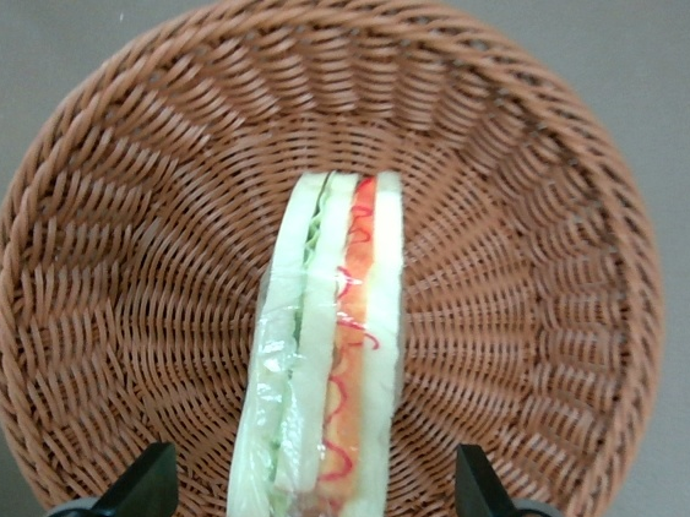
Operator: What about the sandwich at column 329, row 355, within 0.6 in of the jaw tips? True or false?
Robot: false
